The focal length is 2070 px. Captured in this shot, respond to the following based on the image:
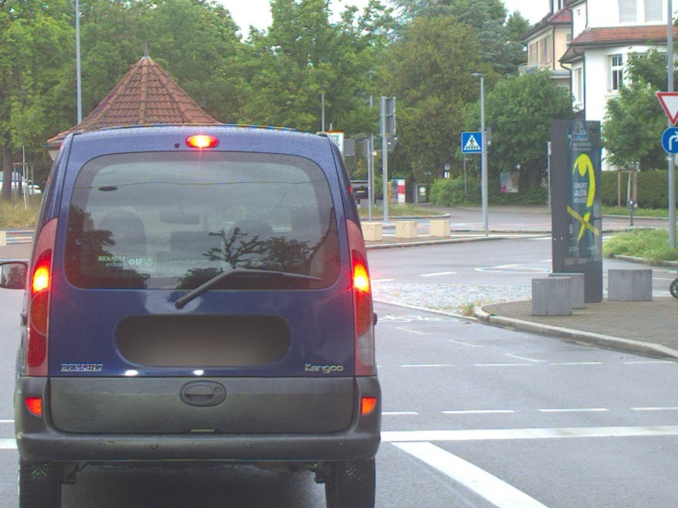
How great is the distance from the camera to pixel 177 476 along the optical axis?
30.0 feet

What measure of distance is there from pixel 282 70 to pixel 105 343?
2773 inches

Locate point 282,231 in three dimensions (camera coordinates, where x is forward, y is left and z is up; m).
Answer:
(8.92, 0.25, 0.10)

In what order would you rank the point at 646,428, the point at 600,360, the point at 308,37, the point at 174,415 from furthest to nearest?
the point at 308,37 → the point at 600,360 → the point at 646,428 → the point at 174,415

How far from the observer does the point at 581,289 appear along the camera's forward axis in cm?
2495

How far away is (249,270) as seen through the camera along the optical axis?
894 centimetres

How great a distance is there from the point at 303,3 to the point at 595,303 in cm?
5412

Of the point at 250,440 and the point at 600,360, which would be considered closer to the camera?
the point at 250,440

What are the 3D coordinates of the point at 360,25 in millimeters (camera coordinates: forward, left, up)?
(79704, -813, 8751)

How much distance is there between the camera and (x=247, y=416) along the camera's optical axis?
344 inches

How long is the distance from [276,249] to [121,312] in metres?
0.81

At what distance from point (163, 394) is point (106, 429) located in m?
0.29

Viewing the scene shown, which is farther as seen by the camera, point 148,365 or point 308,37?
point 308,37

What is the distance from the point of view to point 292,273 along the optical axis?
882cm

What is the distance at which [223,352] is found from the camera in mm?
8766

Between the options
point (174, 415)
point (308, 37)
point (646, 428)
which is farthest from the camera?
point (308, 37)

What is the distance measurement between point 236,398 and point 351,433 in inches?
20.8

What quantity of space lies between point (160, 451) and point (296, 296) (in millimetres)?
898

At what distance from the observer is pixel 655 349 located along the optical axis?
20.3 m

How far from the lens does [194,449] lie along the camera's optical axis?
866 cm

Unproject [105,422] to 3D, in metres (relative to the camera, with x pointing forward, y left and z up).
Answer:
(8.81, 1.00, -0.72)

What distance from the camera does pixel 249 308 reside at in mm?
8766
